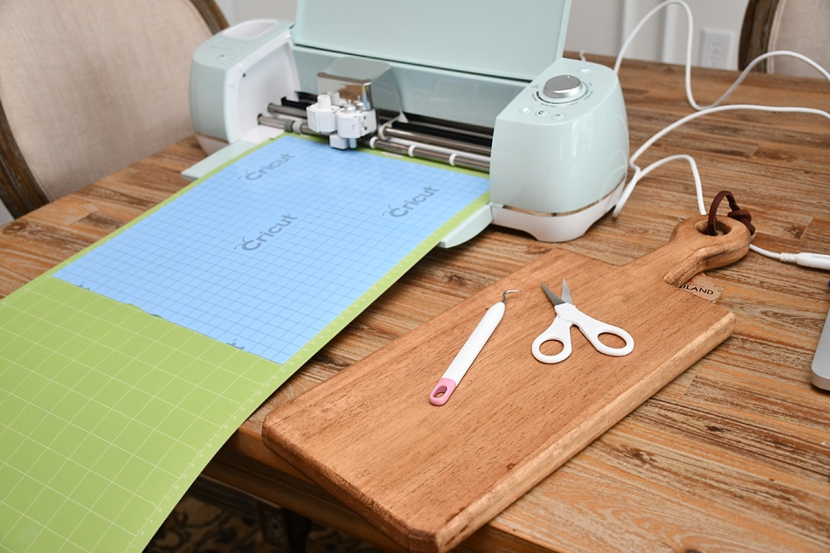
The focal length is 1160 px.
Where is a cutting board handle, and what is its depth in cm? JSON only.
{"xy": [696, 249], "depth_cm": 108.6}
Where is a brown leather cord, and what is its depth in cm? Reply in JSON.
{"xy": [731, 214], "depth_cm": 114.1}
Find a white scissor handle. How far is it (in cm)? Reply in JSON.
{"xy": [598, 330], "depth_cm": 98.6}
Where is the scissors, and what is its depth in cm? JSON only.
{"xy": [582, 323], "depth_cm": 99.4}
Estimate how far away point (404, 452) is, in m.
0.89
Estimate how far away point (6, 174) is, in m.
1.42
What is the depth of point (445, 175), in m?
1.24
